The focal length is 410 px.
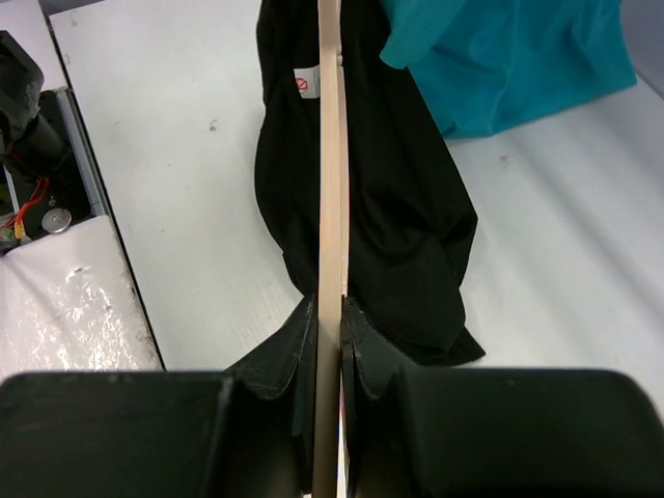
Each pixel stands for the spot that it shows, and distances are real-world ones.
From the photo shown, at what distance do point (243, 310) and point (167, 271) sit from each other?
92 millimetres

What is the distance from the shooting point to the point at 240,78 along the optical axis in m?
0.534

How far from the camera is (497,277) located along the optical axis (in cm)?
43.5

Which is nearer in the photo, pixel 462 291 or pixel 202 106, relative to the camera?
pixel 462 291

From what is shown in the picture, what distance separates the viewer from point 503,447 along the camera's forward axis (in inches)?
1.17

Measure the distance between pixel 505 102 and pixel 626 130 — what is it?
0.168 meters

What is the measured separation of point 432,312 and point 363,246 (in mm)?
85

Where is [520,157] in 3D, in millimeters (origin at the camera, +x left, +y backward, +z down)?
(-236, -499, -111)

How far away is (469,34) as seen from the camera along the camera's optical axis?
0.477m

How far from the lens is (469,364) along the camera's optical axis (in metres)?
0.397

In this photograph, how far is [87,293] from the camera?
0.409 meters

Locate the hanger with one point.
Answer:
[329,208]

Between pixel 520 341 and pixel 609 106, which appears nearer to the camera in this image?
pixel 520 341

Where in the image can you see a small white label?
[303,84]

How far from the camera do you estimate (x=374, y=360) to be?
0.086 m

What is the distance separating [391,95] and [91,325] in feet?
1.177

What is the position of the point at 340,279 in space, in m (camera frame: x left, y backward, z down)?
(-0.004, -0.123, 0.010)

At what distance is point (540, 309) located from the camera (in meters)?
0.422

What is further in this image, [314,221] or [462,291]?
[462,291]
